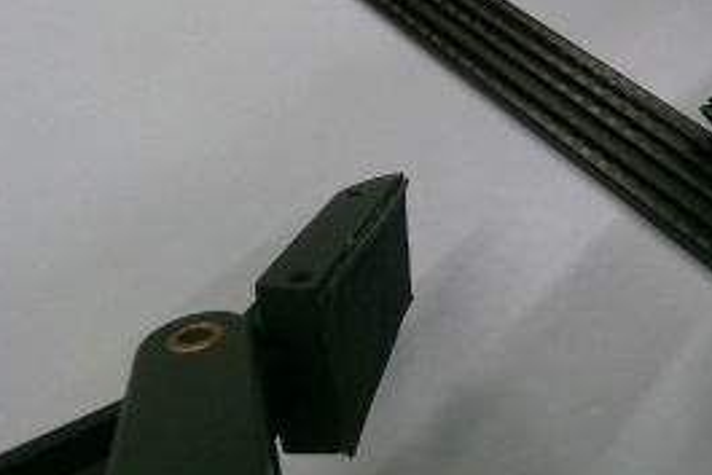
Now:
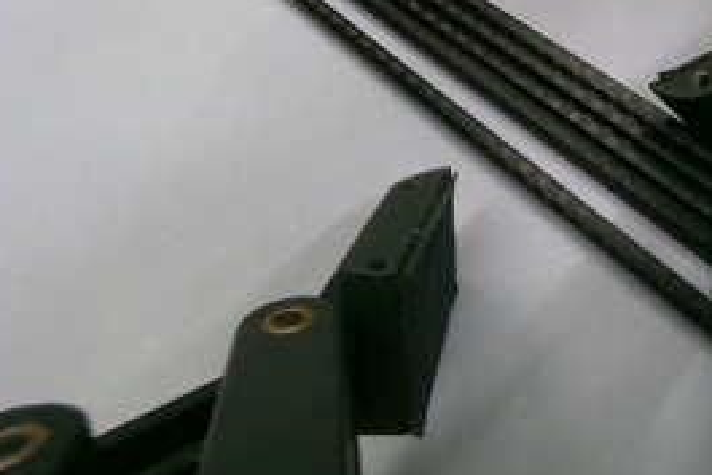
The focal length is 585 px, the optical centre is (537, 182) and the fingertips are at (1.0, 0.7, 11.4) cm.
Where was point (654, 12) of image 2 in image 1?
[694, 37]
